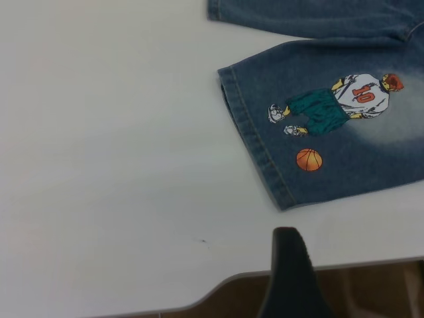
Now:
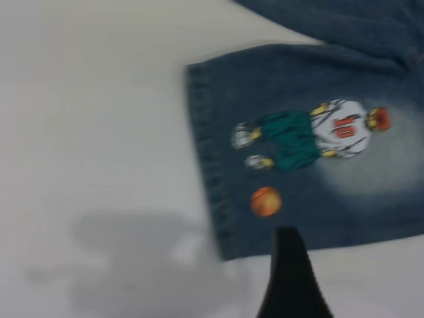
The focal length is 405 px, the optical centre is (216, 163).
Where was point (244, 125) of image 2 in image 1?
[275, 106]
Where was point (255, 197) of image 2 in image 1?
[299, 157]
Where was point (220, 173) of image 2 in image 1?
[262, 143]
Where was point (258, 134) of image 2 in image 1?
[288, 111]
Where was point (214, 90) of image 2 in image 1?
[244, 85]
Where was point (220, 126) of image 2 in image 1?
[255, 109]
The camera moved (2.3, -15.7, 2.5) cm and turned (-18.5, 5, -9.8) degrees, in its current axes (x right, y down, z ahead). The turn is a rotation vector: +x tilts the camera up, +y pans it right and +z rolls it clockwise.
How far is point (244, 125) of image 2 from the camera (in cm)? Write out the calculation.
Match in image 1: (275, 106)
Lens distortion: small
Without the rotation = (275, 106) rotated by (18.5, -5, 9.8) degrees = (265, -28)
Disparity in y = -28 − 125 = -153 px
Pixels from centre = -28 − 163 = -191 px
Depth = (focal length × move down − pixels from centre × move ahead) / disparity = (405 × (-15.7) − (-191) × 2.5) / (-153) = (-6358.5 − (-477.5)) / (-153) = -5881 / (-153) = 38.4 cm
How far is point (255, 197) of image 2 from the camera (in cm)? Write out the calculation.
Match in image 1: (299, 157)
Lens distortion: small
Without the rotation = (299, 157) rotated by (18.5, -5, 9.8) degrees = (277, 35)
Disparity in y = 35 − 197 = -162 px
Pixels from centre = 35 − 163 = -128 px
Depth = (focal length × move down − pixels from centre × move ahead) / disparity = (405 × (-15.7) − (-128) × 2.5) / (-162) = (-6358.5 − (-320)) / (-162) = -6038.5 / (-162) = 37.3 cm
